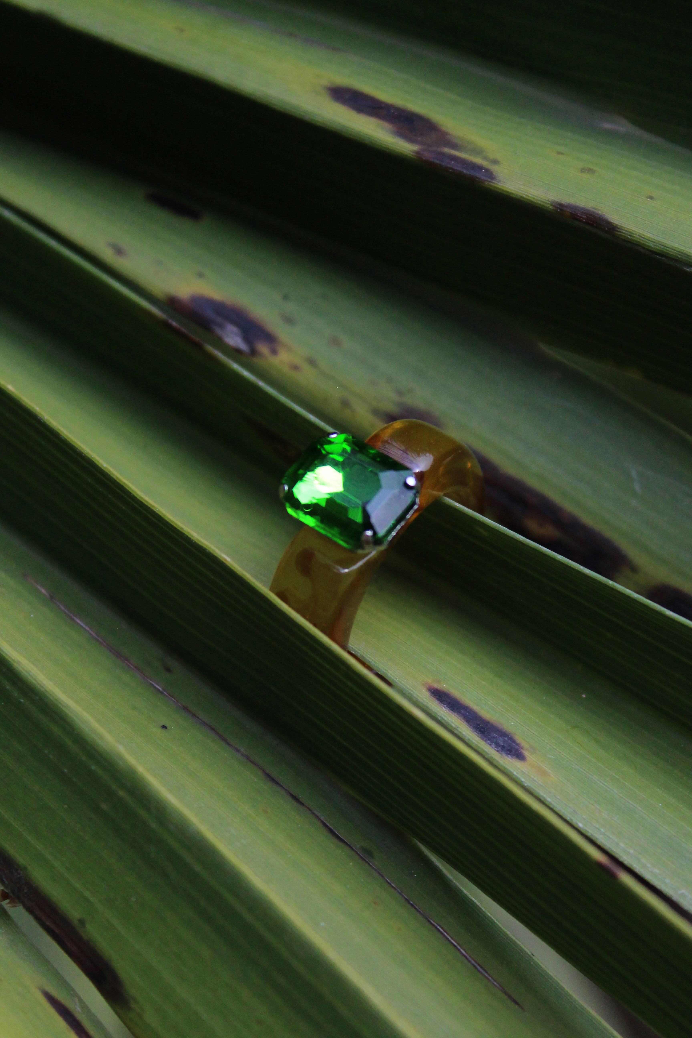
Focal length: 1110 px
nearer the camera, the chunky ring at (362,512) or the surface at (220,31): chunky ring at (362,512)
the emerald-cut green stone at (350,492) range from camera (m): 0.10
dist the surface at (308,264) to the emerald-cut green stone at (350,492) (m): 0.03
